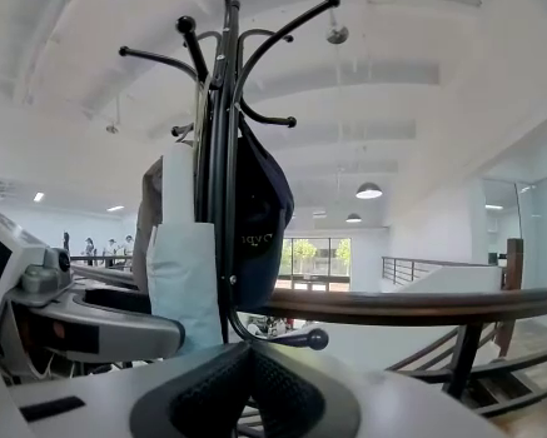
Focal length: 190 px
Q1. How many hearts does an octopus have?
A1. Three hearts

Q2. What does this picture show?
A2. It shows a black coat rack with items hanging from it beside a railing in a bright, white-walled indoor space.

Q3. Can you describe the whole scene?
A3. A black stand with curved hooks holds a dark navy item and a pale blue bag in the foreground. Behind it, a brown railing runs across a large white room with hanging lamps and a window showing greenery. A few people can be seen in the distance on the left.

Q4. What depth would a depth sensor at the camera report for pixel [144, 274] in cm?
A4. Relative to the camera, pixel [144, 274] sits at a depth of 25.5 cm.

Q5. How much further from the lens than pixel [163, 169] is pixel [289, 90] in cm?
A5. The camera's distance to pixel [289, 90] is greater than its distance to pixel [163, 169] by 281.4 cm.

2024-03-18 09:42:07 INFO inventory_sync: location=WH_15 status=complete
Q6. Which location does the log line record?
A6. The log line records the location WH_15.

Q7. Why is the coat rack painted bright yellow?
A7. The coat rack isn't yellow; it is black.

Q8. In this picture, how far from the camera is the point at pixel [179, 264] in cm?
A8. In camera coordinates, the point at pixel [179, 264] has a depth of 14.1 cm.

